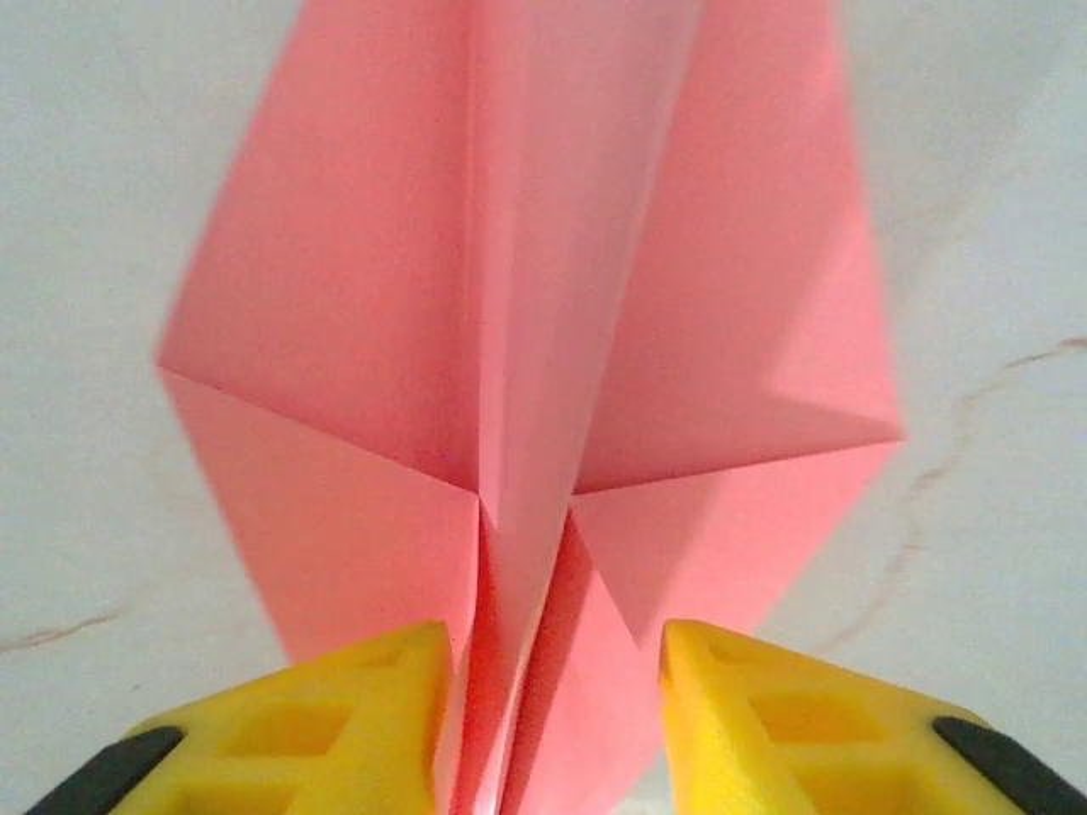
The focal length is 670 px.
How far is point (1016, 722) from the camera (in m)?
0.14
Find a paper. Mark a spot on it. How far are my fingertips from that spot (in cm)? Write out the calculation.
Where the fingertips would meet: pixel (555, 655), depth ≈ 9.4 cm
Paper: pixel (527, 360), depth ≈ 12.0 cm
Forward = object depth − fingertip depth = 12.0 − 9.4 = 2.6 cm
Right of the fingertips ≈ -0.5 cm
Down from the fingertips ≈ -4.3 cm
Total distance = √(forward² + right² + down²) = √(2.6² + (-0.5)² + (-4.3)²) = 5.0 cm
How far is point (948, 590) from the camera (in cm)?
13.3
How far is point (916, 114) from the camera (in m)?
0.12
